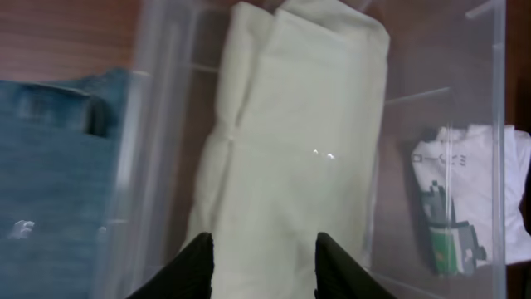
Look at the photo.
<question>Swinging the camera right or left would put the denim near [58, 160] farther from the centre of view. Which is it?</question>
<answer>right</answer>
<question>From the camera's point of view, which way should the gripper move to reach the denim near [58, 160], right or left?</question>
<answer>left</answer>
